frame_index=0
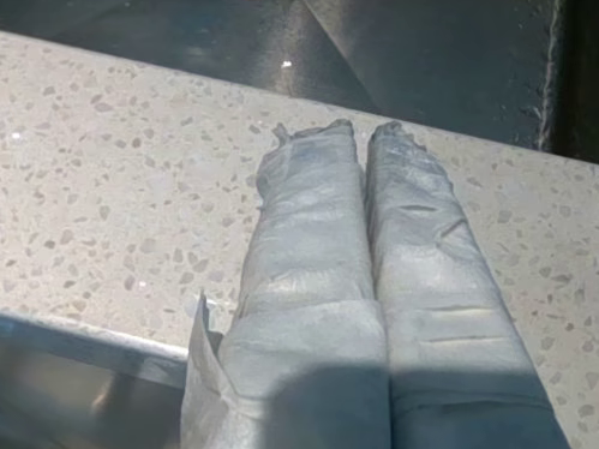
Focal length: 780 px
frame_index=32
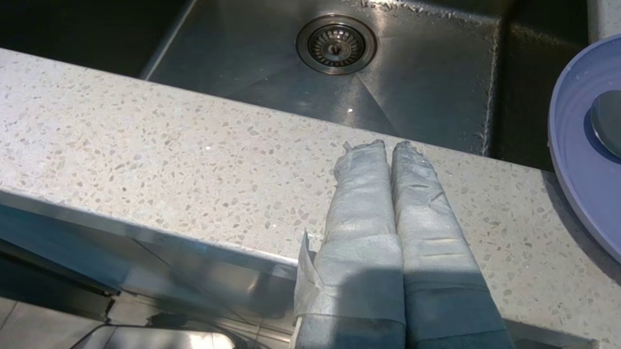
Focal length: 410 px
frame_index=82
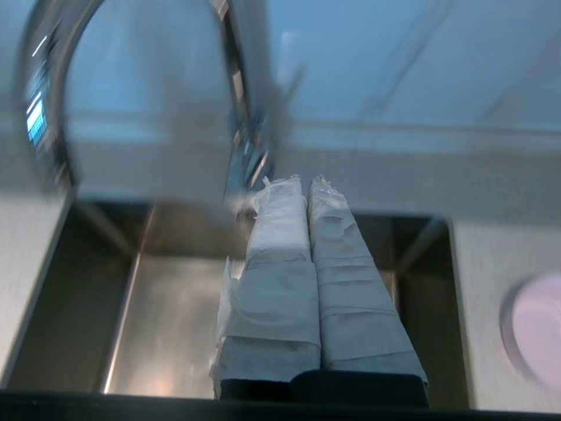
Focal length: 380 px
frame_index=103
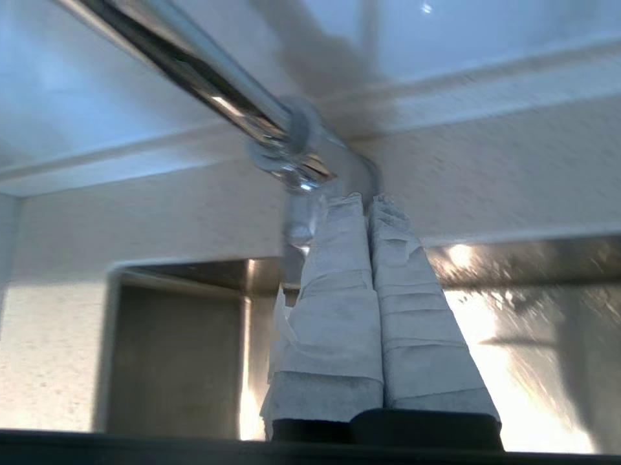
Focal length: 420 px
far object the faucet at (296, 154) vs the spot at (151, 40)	The faucet at (296, 154)
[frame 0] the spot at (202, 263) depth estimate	23.5 cm
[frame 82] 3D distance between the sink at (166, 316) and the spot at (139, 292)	6.8 cm
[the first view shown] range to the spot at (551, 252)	24.4 cm
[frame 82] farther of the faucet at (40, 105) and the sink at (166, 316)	The sink
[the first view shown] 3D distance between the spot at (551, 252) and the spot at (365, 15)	36.0 cm
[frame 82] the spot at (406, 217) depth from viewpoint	48.4 cm
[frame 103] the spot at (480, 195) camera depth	27.8 cm
